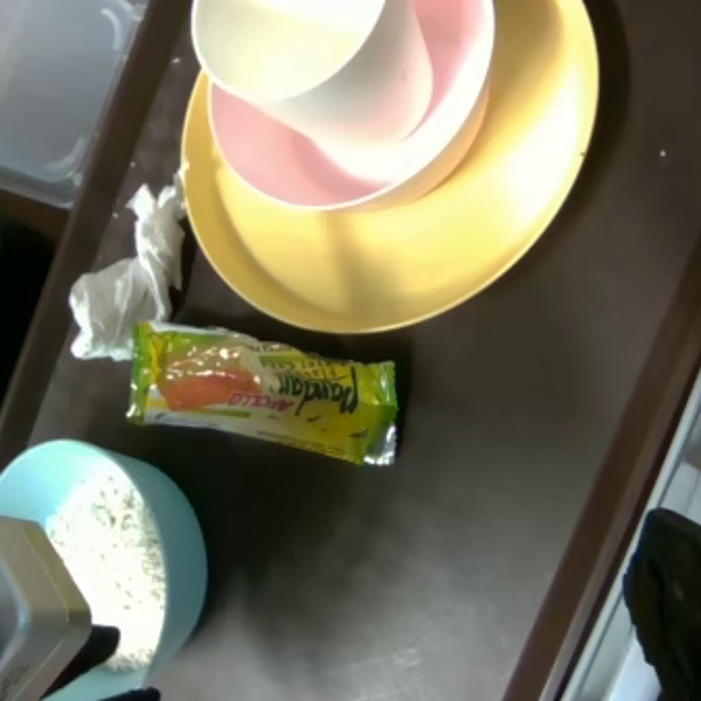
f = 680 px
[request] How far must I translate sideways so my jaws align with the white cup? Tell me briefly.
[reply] For the white cup: 0.5 cm to the right.
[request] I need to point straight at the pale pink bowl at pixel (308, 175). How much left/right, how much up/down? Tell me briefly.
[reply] Just 0.8 cm to the right and 1.0 cm up.
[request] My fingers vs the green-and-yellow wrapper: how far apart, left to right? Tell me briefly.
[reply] Looks like 3.2 cm to the left.
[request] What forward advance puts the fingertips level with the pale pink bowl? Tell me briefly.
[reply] Around 22.2 cm forward.
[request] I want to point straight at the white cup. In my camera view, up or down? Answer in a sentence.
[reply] Shift up.
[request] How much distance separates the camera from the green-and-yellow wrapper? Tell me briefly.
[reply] 31.3 cm, roughly.
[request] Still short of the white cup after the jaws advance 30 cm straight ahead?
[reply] No
